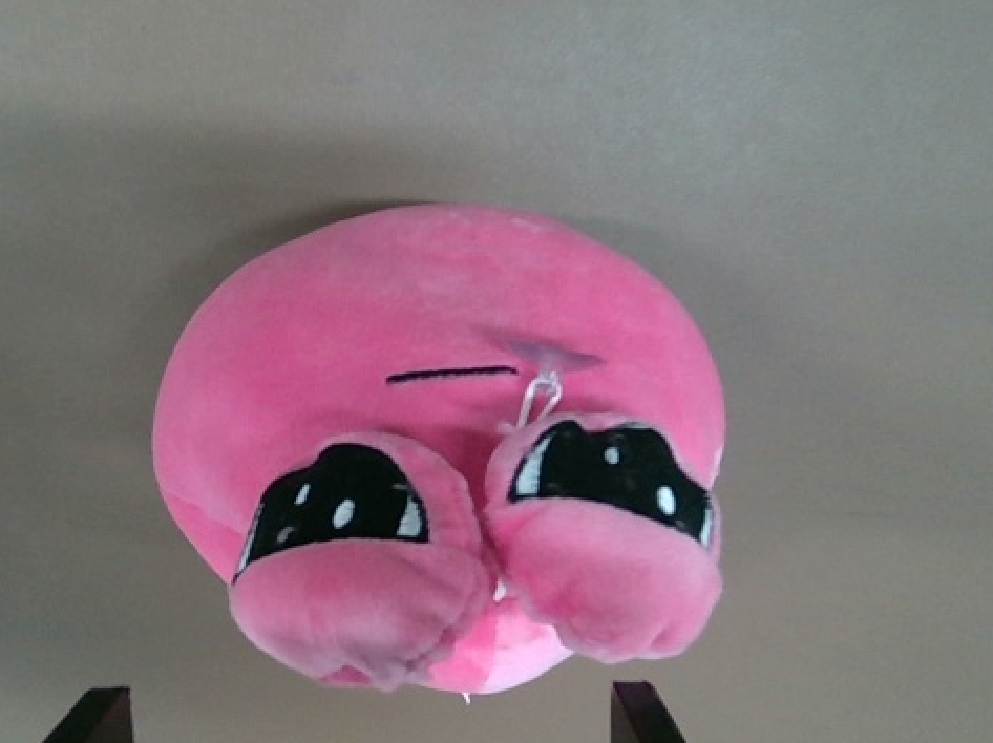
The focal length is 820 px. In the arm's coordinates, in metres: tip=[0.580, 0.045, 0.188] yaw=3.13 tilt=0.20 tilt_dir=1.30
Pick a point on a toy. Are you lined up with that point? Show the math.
Toy: pixel (444, 439)
Going straight down, the gripper lands at: (374, 691)
Error right in the picture ≈ 0.014 m
Error up in the picture ≈ 0.038 m
Picture right, in the arm's axes = (cos(yaw), sin(yaw)) = (cos(3.13), sin(3.13)) = (-1.000, 0.012)
Picture up, in the arm's axes = (-sin(yaw), cos(yaw)) = (-0.012, -1.000)
Move = error right × picture right + error up × picture up = 0.014 × (-1.000, 0.012) + 0.038 × (-0.012, -1.000) = (-0.014, -0.038) m
Goal = tip + move = (0.580, 0.045) + (-0.014, -0.038) = (0.566, 0.007) m
Distance to move = √((-0.014)² + (-0.038)²) = 0.040 m
Lined up (within 0.02 m)? 0.040 ≥ 0.02, so no
